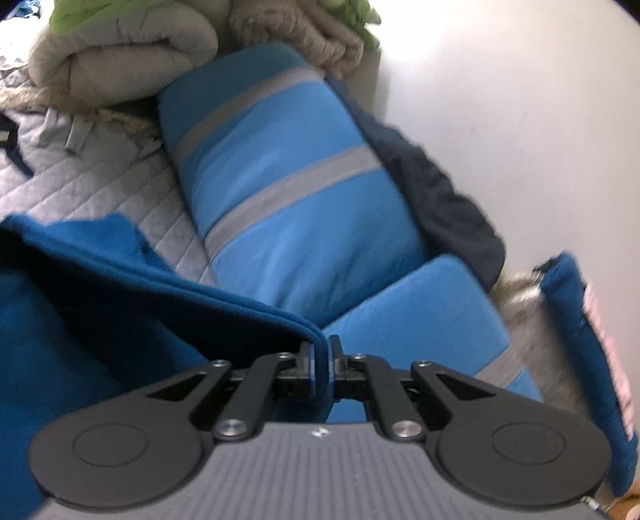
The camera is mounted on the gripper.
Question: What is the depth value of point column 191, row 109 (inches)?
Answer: 18.4 in.

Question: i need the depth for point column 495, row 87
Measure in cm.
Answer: 58.3 cm.

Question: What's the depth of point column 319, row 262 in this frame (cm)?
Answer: 40.4 cm.

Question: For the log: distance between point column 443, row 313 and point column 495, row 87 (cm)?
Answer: 66.8 cm.

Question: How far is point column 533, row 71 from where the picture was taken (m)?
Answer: 0.517 m.

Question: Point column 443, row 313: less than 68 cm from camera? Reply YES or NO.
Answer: YES.

